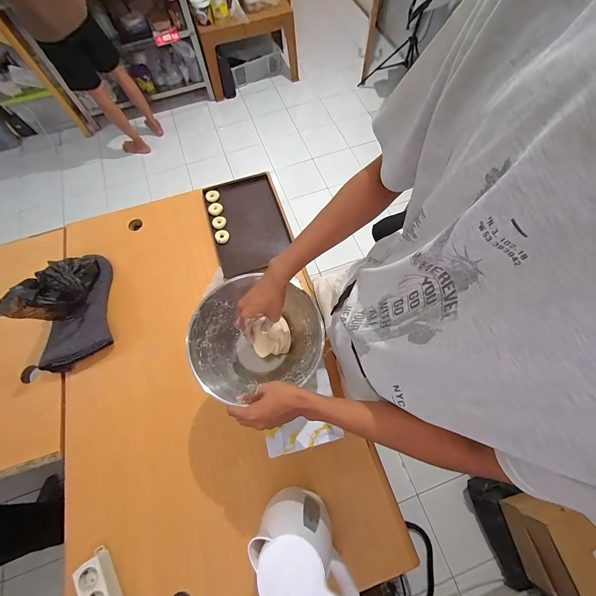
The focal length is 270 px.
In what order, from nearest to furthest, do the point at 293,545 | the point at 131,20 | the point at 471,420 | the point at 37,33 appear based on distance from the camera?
the point at 471,420
the point at 293,545
the point at 37,33
the point at 131,20

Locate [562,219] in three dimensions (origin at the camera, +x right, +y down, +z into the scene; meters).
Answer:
(0.154, -0.046, 0.158)

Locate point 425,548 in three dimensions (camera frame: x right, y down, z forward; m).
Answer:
(0.512, 1.010, 1.101)

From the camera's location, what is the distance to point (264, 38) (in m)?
2.05

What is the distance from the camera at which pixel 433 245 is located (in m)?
0.26

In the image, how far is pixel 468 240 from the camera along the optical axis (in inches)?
8.78

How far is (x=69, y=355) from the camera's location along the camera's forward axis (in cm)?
72.3

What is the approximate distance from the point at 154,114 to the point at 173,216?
160.3 cm

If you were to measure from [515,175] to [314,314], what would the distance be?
42.8 cm

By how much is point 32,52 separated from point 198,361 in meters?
2.21

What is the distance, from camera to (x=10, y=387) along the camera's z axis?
74.0 cm

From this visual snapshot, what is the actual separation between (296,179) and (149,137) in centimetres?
109.7

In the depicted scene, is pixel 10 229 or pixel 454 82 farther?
pixel 10 229

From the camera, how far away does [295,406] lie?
17.66 inches

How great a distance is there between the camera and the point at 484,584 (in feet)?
3.49

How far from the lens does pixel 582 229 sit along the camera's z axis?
0.15m

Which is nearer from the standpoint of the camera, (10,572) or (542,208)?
(542,208)

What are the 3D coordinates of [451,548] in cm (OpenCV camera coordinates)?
(65.1, 106.0, 115.8)

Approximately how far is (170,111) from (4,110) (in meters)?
0.96

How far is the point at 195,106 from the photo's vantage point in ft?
6.78

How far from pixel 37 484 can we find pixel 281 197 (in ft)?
6.67

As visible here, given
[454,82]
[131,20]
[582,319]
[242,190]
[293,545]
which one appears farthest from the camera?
[131,20]

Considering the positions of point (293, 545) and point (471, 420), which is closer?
point (471, 420)
